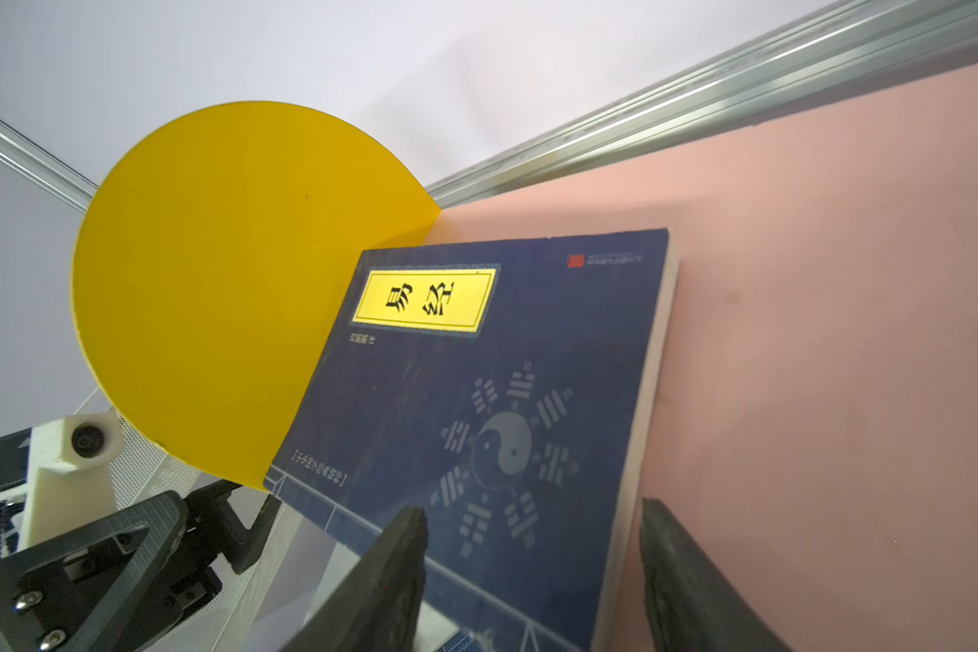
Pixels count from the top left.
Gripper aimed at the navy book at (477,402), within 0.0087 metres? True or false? false
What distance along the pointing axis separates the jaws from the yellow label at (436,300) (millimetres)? 106 millimetres
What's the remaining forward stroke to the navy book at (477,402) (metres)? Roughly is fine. 0.05 metres
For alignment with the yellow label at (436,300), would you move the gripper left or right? left
